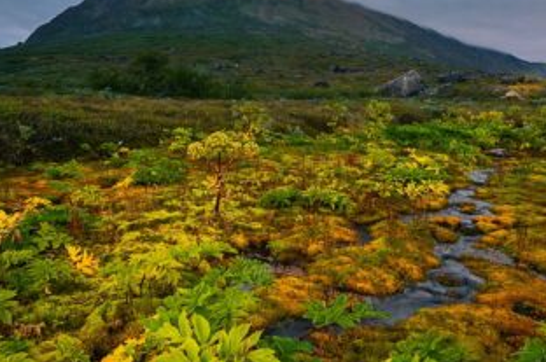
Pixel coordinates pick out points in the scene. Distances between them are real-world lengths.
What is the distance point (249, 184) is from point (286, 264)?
596cm

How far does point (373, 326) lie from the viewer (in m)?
6.62

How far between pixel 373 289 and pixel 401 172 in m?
6.27

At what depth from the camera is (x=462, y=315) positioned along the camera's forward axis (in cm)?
680

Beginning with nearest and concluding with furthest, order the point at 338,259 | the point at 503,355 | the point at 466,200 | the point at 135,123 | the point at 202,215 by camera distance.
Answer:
the point at 503,355 → the point at 338,259 → the point at 202,215 → the point at 466,200 → the point at 135,123

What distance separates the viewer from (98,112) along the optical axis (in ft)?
82.0

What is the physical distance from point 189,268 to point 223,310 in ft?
11.7

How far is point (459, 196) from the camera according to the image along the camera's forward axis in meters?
14.9

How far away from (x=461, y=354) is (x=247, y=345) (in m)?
2.15

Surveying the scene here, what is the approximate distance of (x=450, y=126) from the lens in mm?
28089

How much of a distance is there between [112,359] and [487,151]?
80.4ft

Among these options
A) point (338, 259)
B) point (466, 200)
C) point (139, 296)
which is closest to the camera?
point (139, 296)

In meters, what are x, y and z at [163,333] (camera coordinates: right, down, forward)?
(-0.89, 1.26, 4.10)

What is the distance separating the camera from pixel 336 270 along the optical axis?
8626 mm

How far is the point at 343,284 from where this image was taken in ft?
26.6

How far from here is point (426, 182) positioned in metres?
12.8

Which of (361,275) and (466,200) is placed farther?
(466,200)

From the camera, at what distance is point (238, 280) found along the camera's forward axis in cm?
680

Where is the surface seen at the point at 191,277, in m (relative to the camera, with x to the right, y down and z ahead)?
(-1.29, 1.55, 7.96)

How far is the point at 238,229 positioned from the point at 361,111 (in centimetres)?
2868

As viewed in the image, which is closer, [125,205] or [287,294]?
[287,294]

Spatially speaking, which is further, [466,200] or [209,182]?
[466,200]

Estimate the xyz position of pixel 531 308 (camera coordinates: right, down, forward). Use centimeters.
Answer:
(385, 191, 707)
